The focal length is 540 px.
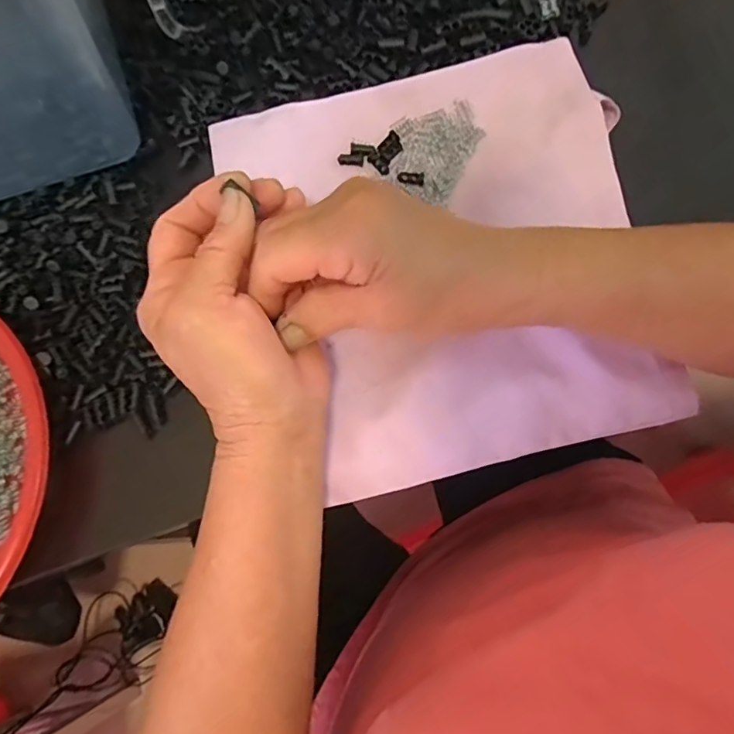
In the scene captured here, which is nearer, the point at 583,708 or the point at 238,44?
the point at 583,708

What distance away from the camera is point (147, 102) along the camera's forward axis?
369 mm

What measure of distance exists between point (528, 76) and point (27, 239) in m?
0.34

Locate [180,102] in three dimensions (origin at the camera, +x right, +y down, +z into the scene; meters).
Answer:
(-0.125, -0.177, 0.369)

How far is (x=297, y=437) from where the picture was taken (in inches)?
9.99

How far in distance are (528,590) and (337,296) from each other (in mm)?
185

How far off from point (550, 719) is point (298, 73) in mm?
396

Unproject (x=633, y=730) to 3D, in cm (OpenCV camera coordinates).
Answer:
(9.7, 13.2, 18.9)

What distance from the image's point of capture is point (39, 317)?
13.12 inches

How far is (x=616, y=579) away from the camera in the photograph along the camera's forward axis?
0.24 metres

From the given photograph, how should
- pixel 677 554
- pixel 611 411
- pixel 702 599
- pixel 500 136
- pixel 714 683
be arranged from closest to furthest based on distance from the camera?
pixel 714 683 < pixel 702 599 < pixel 677 554 < pixel 611 411 < pixel 500 136

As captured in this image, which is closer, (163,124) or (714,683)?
(714,683)

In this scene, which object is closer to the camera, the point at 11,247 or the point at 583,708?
the point at 583,708

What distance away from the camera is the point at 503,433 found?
0.31m

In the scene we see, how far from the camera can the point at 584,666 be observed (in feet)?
0.71

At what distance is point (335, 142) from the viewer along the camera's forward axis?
356mm

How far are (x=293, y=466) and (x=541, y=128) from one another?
0.26 metres

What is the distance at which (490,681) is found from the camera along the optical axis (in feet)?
0.75

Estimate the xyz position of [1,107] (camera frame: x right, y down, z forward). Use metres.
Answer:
(-0.202, -0.143, 0.307)

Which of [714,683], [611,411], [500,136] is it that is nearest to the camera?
[714,683]

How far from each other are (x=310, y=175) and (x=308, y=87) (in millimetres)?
69

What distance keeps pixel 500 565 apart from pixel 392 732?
12.9 centimetres

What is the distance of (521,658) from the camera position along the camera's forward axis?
234 mm
